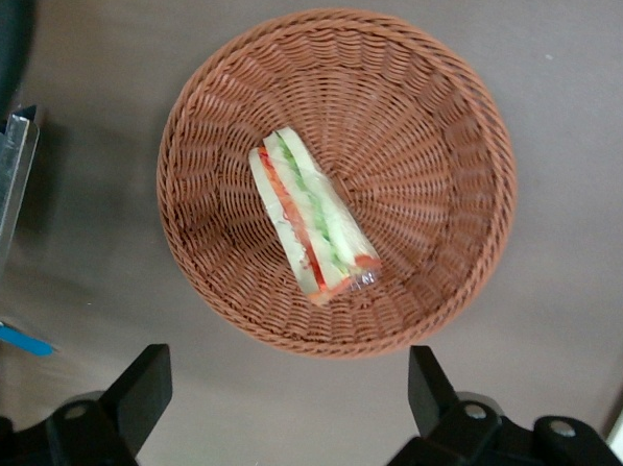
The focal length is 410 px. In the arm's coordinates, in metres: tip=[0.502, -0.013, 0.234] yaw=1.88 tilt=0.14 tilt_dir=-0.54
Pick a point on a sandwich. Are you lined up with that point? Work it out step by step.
Sandwich: pixel (313, 217)
Going straight down, the gripper lands at: (323, 252)
Gap right in the picture ~ -0.008 m
Gap up in the picture ~ 0.020 m
Picture right, in the arm's axes = (cos(yaw), sin(yaw)) = (cos(1.88), sin(1.88)) = (-0.304, 0.953)
Picture up, in the arm's axes = (-sin(yaw), cos(yaw)) = (-0.953, -0.304)
Move = gap right * picture right + gap up * picture up = -0.008 * (-0.304, 0.953) + 0.020 * (-0.953, -0.304) = (-0.017, -0.014) m
Goal = tip + move = (0.502, -0.013) + (-0.017, -0.014) = (0.485, -0.027) m
Length of the move = sqrt((-0.017)**2 + (-0.014)**2) = 0.022 m
Lined up (within 0.02 m)? 0.022 >= 0.02, so no
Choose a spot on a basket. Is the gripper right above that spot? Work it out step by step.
Basket: pixel (445, 131)
Going straight down, the gripper lands at: (323, 252)
Gap right in the picture ~ 0.095 m
Gap up in the picture ~ 0.078 m
Picture right, in the arm's axes = (cos(yaw), sin(yaw)) = (cos(1.88), sin(1.88)) = (-0.304, 0.953)
Picture up, in the arm's axes = (-sin(yaw), cos(yaw)) = (-0.953, -0.304)
Move = gap right * picture right + gap up * picture up = 0.095 * (-0.304, 0.953) + 0.078 * (-0.953, -0.304) = (-0.103, 0.067) m
Goal = tip + move = (0.502, -0.013) + (-0.103, 0.067) = (0.399, 0.054) m
Length of the move = sqrt((-0.103)**2 + 0.067**2) = 0.123 m
Lined up (within 0.02 m)? 0.123 >= 0.02, so no
